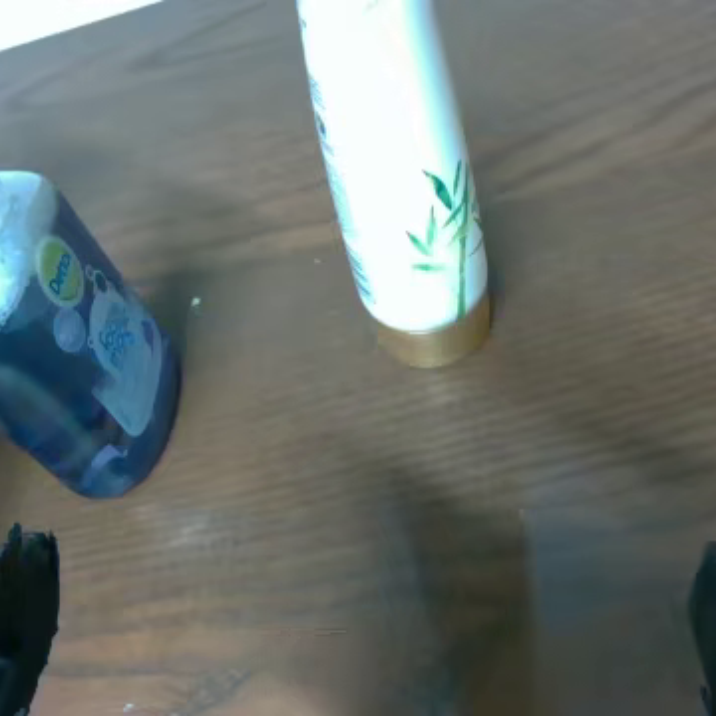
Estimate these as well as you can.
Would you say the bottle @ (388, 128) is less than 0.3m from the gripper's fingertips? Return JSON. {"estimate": true}
